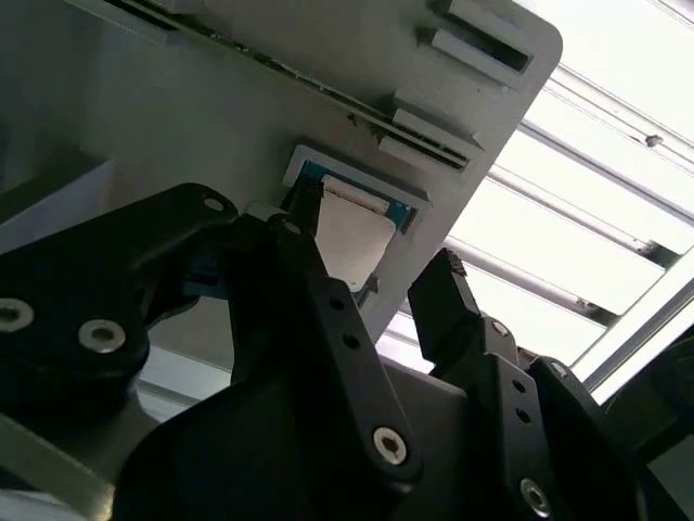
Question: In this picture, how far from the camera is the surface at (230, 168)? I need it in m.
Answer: 0.177 metres

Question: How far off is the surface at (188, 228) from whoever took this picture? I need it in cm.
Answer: 9.6 centimetres

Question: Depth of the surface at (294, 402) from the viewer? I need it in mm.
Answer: 75 millimetres

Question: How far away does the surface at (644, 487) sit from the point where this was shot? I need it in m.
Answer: 0.085 metres

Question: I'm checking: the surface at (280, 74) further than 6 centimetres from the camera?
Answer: yes

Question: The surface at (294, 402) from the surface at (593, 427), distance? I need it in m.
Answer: 0.070 metres

